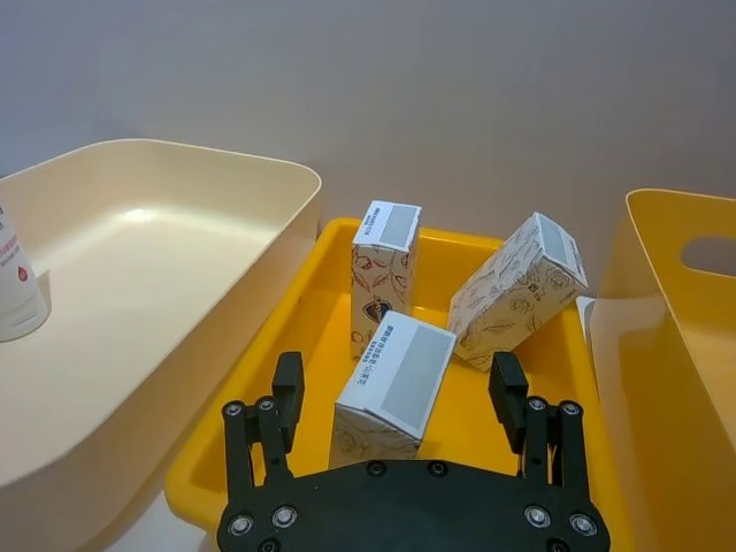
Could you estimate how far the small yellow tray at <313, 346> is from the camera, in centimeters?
32.4 centimeters
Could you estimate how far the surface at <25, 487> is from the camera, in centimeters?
17.0 centimeters
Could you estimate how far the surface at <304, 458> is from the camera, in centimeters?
26.7 centimeters
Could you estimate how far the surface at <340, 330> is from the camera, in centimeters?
35.1 centimeters
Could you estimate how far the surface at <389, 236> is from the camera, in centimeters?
27.4 centimeters
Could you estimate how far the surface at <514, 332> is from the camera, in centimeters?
29.5 centimeters
